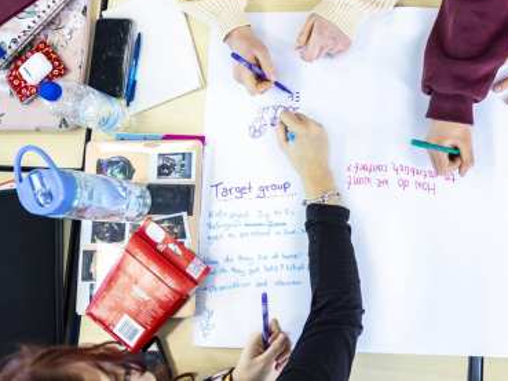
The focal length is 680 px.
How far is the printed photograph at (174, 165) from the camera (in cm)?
102.6
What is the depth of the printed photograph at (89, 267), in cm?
101.8
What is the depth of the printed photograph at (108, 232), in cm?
102.0
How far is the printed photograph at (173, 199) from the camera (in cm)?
101.8
